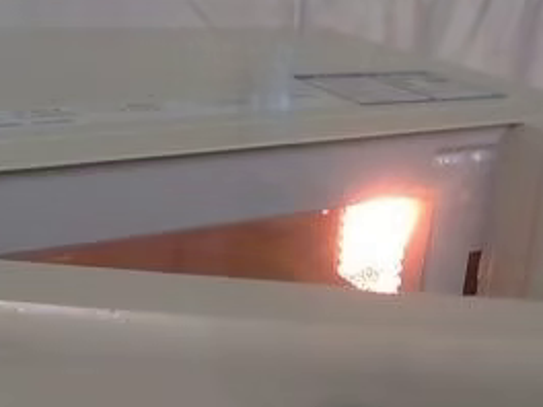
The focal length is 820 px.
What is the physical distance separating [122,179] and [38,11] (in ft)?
1.17

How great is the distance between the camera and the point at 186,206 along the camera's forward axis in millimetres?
278

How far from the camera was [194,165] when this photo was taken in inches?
10.86

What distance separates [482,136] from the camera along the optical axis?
35.3cm

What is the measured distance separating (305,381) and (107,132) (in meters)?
0.15

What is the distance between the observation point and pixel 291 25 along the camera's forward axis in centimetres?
64.6

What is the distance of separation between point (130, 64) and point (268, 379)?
0.936 ft

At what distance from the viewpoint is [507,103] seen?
0.40 meters

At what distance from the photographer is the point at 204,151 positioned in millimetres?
282

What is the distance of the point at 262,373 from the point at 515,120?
23.5 cm

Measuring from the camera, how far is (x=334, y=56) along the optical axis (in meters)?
0.51

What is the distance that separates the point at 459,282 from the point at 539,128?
78mm

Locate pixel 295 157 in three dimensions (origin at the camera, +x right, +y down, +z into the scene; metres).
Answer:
(0.009, -0.017, 0.296)

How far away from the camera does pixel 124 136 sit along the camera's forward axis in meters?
0.29

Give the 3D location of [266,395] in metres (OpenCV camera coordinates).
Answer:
(-0.001, 0.040, 0.176)

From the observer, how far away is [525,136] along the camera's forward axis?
355mm

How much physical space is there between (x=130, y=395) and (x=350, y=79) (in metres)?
0.28

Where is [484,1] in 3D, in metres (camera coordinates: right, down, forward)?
(0.204, -0.194, 0.763)
